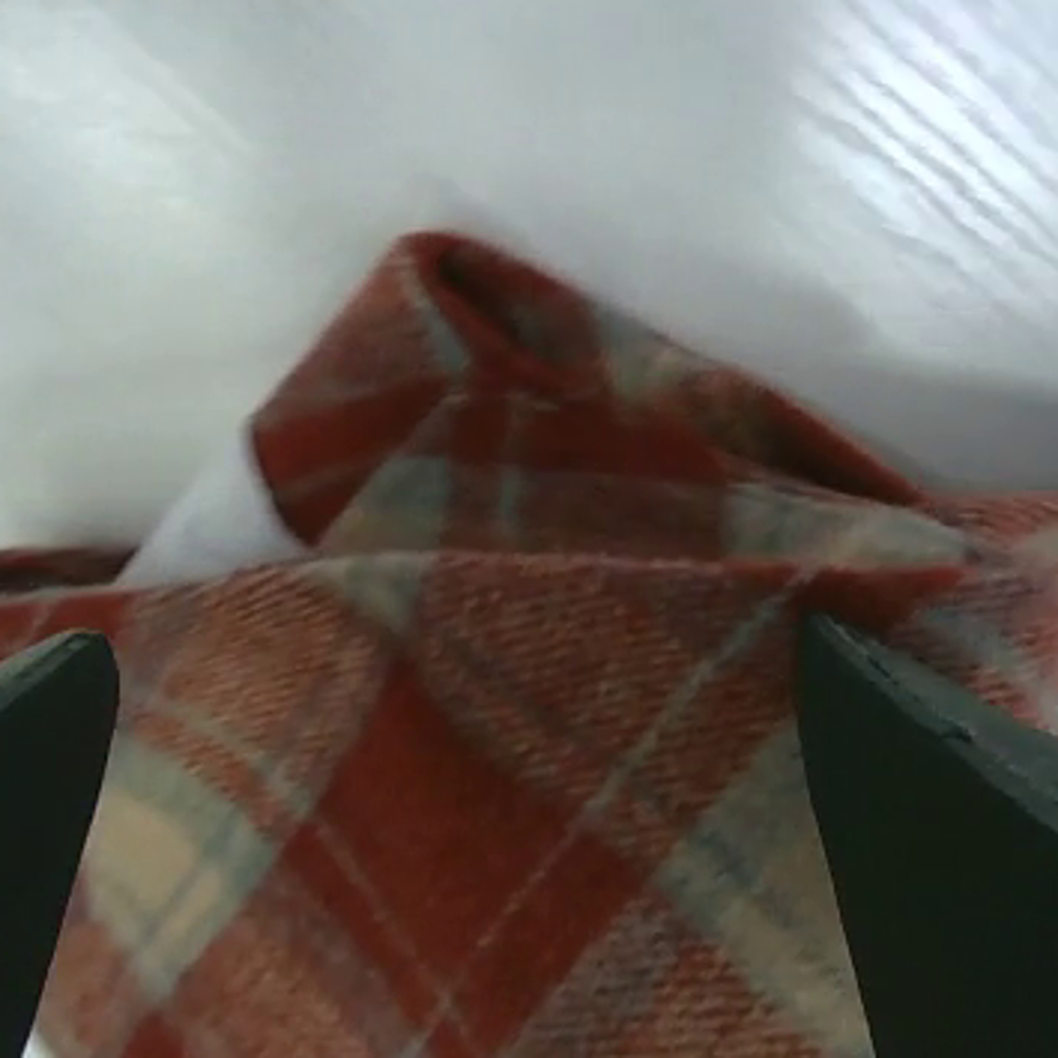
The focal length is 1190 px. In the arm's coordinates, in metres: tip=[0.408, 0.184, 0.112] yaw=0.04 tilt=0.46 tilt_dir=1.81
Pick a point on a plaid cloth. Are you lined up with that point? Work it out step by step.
Plaid cloth: pixel (548, 790)
Spot straight below the gripper: (462, 605)
Error right in the picture ~ 0.012 m
Error up in the picture ~ -0.022 m
Picture right, in the arm's axes = (cos(yaw), sin(yaw)) = (cos(0.04), sin(0.04)) = (0.999, 0.040)
Picture up, in the arm's axes = (-sin(yaw), cos(yaw)) = (-0.040, 0.999)
Move = error right * picture right + error up * picture up = 0.012 * (0.999, 0.040) + (-0.022) * (-0.040, 0.999) = (0.013, -0.021) m
Goal = tip + move = (0.408, 0.184) + (0.013, -0.021) = (0.421, 0.163) m
Distance to move = sqrt(0.013**2 + (-0.021)**2) = 0.025 m
Lined up (within 0.02 m)? 0.025 >= 0.02, so no
